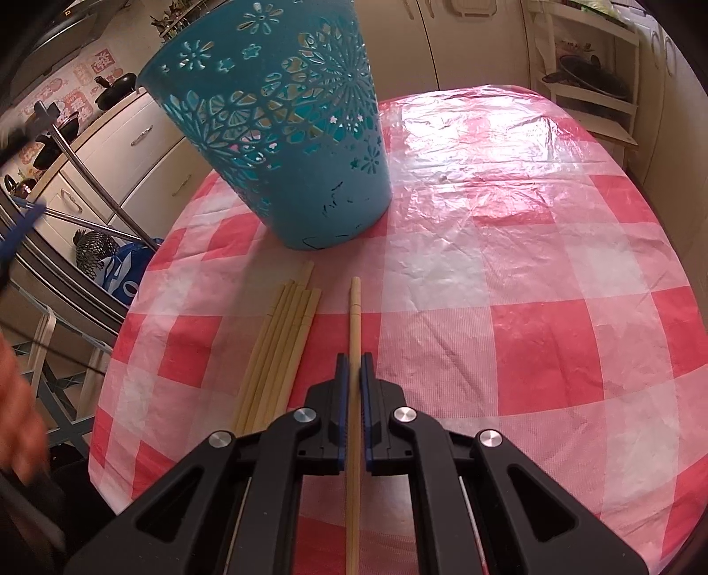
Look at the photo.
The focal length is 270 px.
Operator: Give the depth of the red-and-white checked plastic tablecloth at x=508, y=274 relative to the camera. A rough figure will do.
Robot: about 13 centimetres
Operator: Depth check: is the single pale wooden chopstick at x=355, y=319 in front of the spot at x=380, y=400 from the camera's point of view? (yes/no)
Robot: no
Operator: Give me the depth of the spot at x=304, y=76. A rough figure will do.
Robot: about 9 centimetres
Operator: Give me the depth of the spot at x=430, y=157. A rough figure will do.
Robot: about 20 centimetres
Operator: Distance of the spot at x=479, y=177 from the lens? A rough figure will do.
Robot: about 17 centimetres
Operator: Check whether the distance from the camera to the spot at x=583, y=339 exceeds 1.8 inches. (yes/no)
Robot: yes
